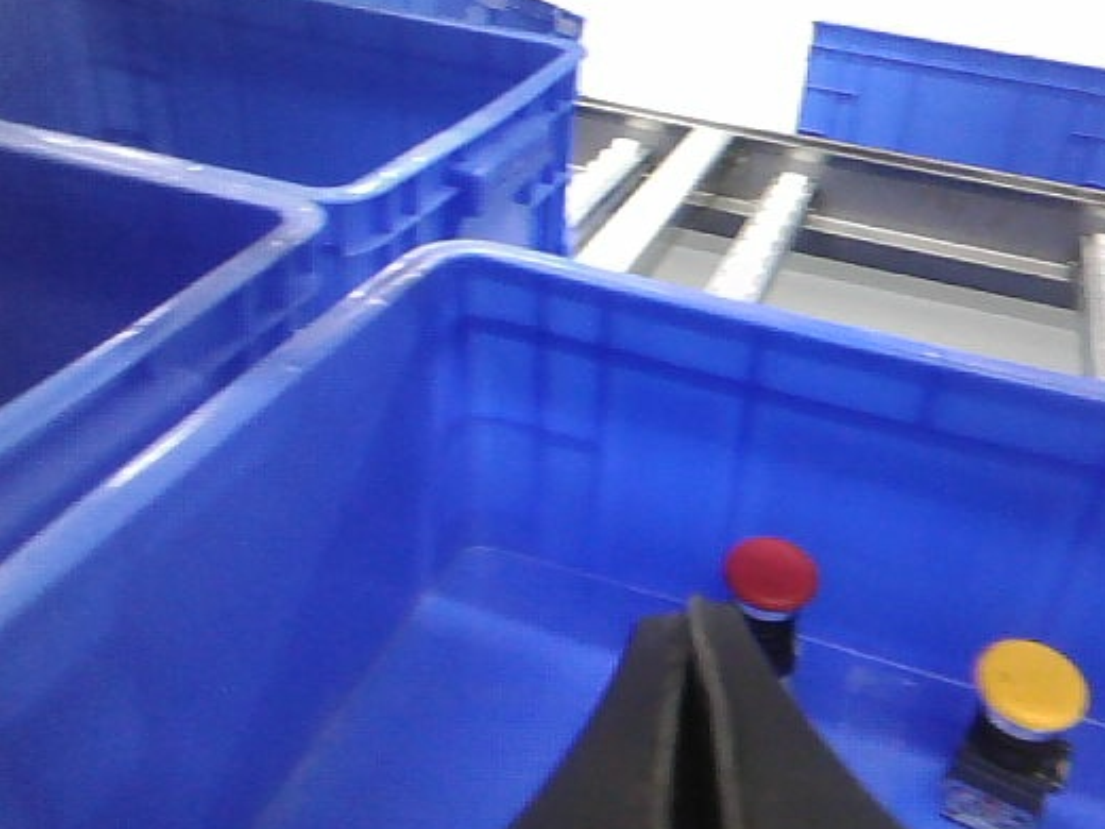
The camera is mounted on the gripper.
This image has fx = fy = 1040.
- Viewed from the camera, which direction does the red-capped button at 772,574 move if it trades places with the yellow button at 1027,681: right or left?
[1] right [2] left
- 1
- Does the right side of the frame lie nearer to the blue supply crate at 995,109 than the left side does?
[1] yes [2] no
- 1
- If the yellow button at 1027,681 rolls and bumps the red-capped button at 772,574, does the red-capped button at 772,574 get pushed right or left as the camera sees it?
[1] right [2] left
- 2
